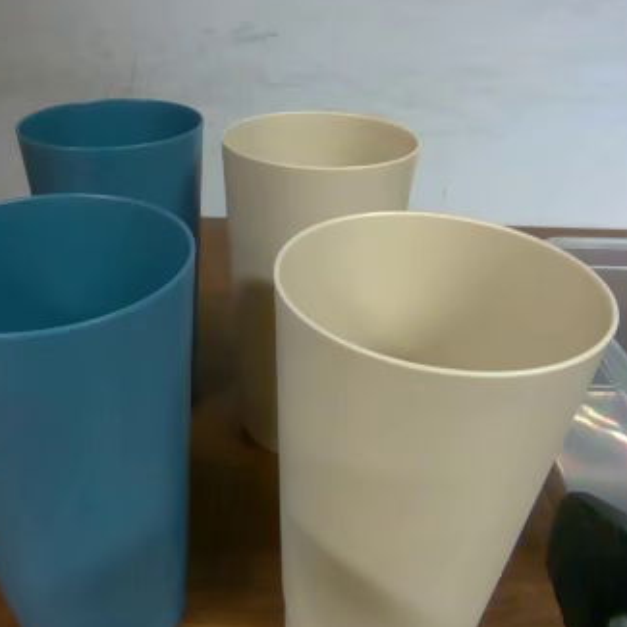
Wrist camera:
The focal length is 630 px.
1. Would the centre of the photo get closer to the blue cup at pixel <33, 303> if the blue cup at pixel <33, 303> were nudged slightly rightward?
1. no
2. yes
2
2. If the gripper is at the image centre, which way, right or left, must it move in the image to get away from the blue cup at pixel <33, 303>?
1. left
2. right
2
